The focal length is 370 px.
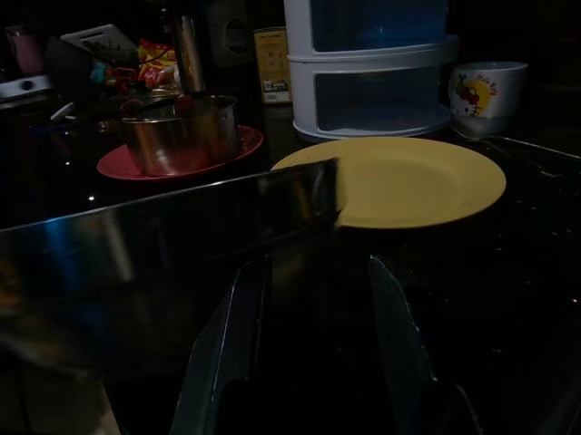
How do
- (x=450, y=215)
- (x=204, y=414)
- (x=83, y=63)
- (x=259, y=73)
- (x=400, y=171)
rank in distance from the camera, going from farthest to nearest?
(x=83, y=63), (x=259, y=73), (x=400, y=171), (x=450, y=215), (x=204, y=414)

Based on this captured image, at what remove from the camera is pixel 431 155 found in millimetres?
400

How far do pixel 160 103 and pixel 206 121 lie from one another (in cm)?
8.8

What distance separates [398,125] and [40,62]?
101.4 cm

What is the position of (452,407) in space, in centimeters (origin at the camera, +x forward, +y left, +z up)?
(6.3, -2.8, -3.4)

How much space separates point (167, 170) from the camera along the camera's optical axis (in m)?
0.427

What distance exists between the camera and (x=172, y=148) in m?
0.418

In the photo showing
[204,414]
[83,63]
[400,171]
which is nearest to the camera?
[204,414]

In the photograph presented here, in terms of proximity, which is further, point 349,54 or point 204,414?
point 349,54

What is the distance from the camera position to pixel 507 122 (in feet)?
1.513

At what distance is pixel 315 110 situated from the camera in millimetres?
480

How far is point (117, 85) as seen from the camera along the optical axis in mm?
943

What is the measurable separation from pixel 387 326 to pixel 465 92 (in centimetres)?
45.6

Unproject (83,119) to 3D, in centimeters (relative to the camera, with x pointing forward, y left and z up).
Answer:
(74.6, 41.7, 18.3)

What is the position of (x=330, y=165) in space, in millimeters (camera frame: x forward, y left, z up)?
(143, -16, 17)

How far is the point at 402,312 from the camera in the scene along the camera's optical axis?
0.270ft

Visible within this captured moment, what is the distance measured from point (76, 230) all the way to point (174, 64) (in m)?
0.951

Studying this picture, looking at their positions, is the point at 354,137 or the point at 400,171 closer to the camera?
the point at 400,171

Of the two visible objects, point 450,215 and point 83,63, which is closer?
point 450,215

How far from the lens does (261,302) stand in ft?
0.273

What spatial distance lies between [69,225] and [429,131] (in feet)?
1.449

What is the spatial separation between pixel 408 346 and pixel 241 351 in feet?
0.115

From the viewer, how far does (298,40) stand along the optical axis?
1.516 ft
